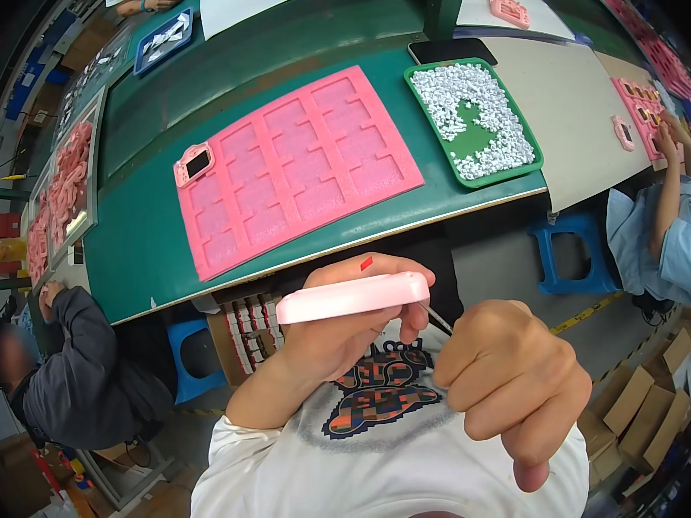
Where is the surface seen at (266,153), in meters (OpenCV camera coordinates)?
(-0.118, -0.162, 0.371)

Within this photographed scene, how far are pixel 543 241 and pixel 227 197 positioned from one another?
3.769 ft

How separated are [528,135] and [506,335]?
0.373 m

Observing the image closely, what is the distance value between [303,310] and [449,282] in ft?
1.643

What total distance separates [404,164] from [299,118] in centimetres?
17.4

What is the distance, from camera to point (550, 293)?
950mm

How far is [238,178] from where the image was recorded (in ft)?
1.244

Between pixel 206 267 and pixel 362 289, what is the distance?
340 mm

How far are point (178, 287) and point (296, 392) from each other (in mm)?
328

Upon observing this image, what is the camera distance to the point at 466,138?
338mm

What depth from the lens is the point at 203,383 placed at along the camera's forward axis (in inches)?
34.95

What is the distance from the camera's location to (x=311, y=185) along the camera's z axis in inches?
14.35

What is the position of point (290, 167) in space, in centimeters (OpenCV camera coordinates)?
(-7.9, -13.4, 36.8)

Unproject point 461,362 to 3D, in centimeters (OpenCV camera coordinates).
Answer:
(5.9, 5.2, 11.9)

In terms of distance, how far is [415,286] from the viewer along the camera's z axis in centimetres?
13.1

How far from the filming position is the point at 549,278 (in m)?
0.902

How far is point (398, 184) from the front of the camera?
1.141 feet

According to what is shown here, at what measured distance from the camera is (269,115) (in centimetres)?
37.3
